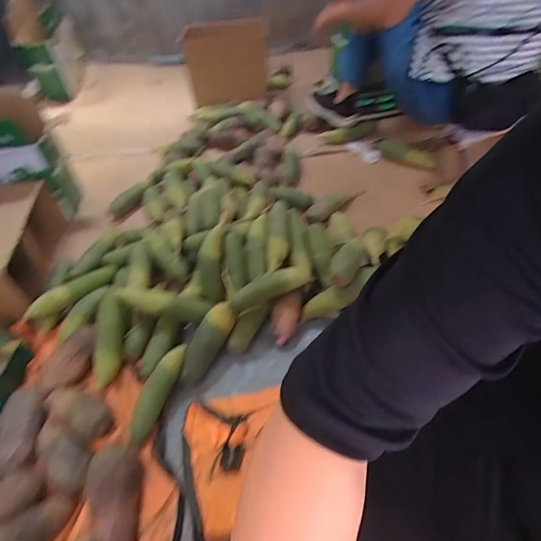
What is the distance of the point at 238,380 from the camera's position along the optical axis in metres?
0.779

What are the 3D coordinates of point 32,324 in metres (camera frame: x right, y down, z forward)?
(-0.556, 0.127, 0.846)

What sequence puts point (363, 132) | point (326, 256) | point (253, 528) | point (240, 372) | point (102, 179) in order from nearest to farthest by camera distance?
point (253, 528), point (240, 372), point (326, 256), point (363, 132), point (102, 179)

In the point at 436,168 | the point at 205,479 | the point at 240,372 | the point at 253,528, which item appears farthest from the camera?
the point at 436,168

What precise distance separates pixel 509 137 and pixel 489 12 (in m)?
0.935

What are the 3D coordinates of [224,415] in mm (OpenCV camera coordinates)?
(-92, 291, 726)

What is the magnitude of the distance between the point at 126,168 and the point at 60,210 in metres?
0.471

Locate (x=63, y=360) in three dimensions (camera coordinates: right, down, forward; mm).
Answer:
(-437, 190, 764)

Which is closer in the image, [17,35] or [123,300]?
[123,300]

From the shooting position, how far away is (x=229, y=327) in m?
0.789

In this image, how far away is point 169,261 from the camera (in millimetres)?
913

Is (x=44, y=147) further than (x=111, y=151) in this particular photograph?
No

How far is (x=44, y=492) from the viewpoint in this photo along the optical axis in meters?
0.622

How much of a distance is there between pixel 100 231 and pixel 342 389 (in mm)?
1149

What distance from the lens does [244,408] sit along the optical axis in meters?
0.733

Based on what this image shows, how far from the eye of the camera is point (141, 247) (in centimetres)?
94.5

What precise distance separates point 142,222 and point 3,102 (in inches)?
20.45

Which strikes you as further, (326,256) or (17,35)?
(17,35)

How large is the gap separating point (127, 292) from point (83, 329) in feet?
0.419

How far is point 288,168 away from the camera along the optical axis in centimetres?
130.2

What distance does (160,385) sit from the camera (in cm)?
74.0

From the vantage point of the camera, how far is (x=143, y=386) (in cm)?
72.5

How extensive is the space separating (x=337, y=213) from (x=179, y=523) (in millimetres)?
838
